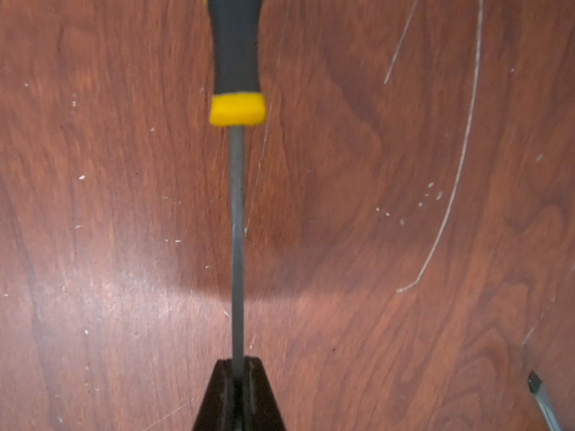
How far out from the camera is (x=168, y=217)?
0.10 meters

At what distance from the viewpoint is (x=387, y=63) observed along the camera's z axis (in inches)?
3.95

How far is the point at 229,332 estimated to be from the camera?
4.56 inches

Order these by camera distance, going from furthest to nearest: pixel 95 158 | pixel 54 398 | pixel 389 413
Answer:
pixel 389 413, pixel 54 398, pixel 95 158

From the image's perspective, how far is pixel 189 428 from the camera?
12.8 cm

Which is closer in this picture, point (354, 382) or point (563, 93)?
point (563, 93)

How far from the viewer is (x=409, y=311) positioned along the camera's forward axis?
13.3 centimetres

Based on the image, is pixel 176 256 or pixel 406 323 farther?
pixel 406 323

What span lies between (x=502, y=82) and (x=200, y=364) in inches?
6.15

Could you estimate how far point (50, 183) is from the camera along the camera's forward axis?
0.278ft

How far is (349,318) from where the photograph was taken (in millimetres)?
127

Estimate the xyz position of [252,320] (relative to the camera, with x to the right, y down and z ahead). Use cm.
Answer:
(-1.6, 4.3, 11.7)

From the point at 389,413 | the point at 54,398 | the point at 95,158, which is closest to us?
the point at 95,158

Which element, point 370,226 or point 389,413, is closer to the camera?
point 370,226

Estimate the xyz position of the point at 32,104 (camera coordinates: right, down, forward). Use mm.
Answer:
(-84, -34, 77)

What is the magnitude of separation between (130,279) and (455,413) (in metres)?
0.18

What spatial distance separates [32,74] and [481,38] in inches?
5.85

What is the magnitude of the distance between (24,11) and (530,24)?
6.39 inches

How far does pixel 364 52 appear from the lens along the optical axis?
9.7cm

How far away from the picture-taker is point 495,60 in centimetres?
10.9

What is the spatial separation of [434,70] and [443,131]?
0.80 inches

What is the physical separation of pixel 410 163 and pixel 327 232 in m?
0.04

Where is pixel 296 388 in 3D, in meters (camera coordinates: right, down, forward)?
(0.003, 0.078, 0.133)
